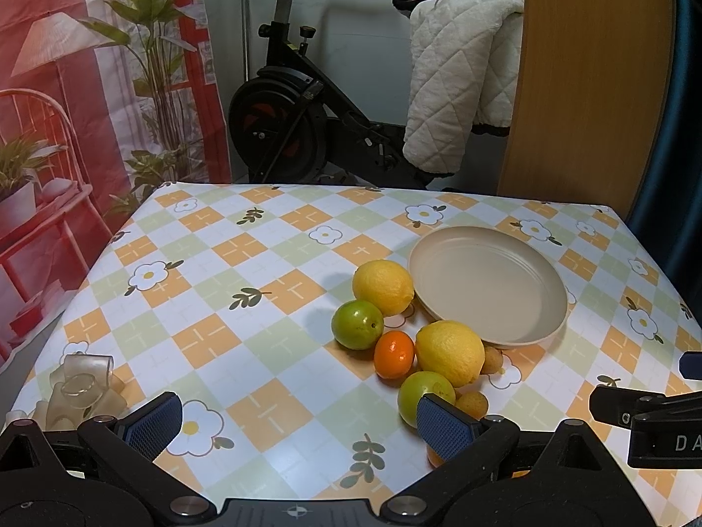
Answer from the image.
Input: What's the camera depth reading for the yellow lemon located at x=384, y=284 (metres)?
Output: 0.339 m
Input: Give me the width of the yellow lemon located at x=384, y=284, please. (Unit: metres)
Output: 0.060 m
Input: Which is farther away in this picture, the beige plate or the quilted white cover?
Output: The quilted white cover
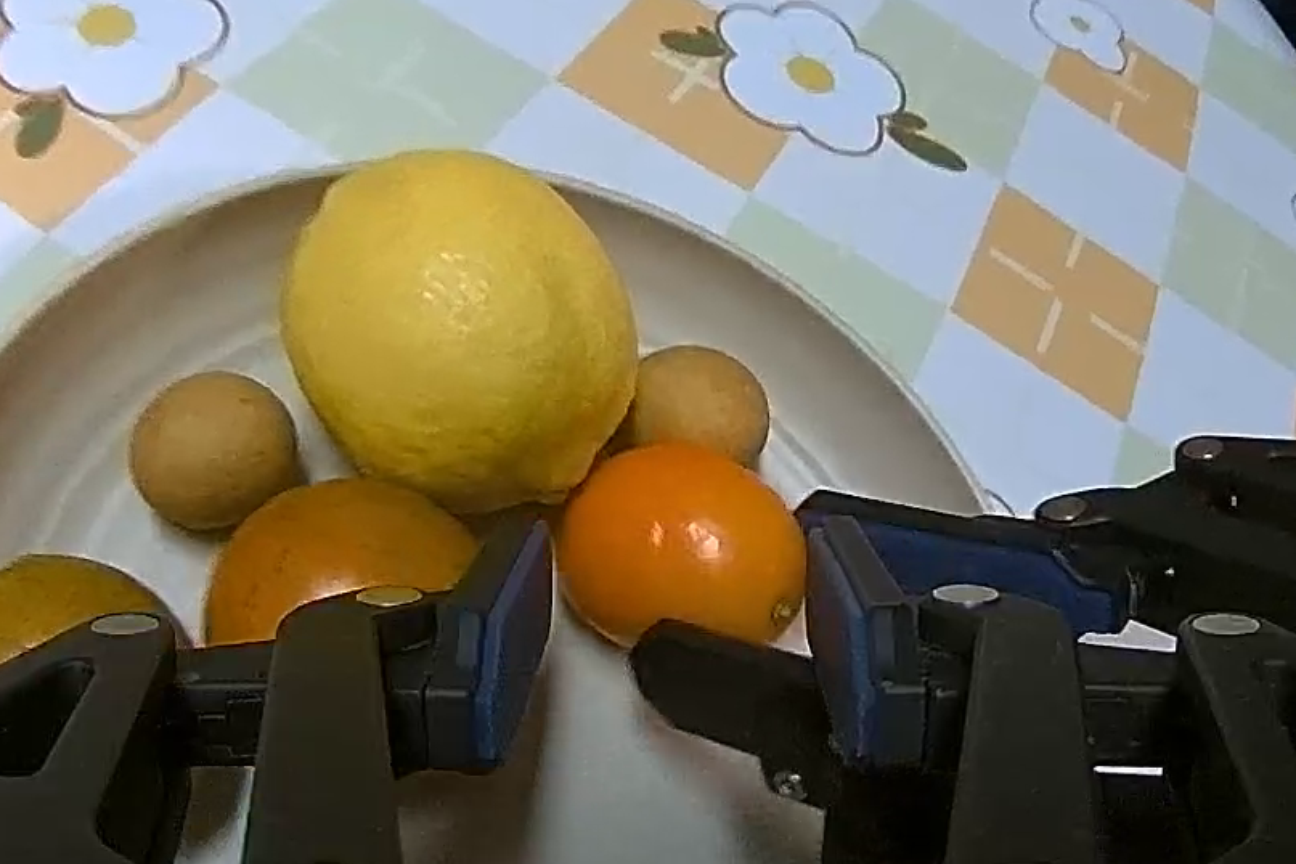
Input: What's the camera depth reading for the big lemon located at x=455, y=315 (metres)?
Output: 0.175 m
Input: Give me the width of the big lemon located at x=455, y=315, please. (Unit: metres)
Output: 0.058 m
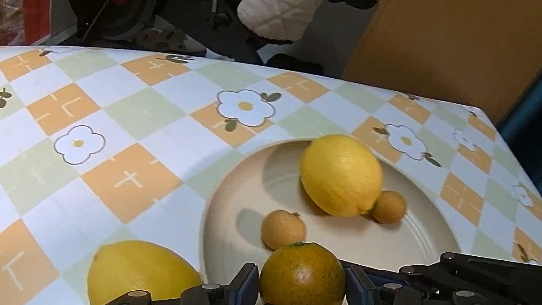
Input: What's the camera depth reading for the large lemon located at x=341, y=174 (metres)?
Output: 0.216 m
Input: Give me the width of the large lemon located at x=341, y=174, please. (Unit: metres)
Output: 0.059 m
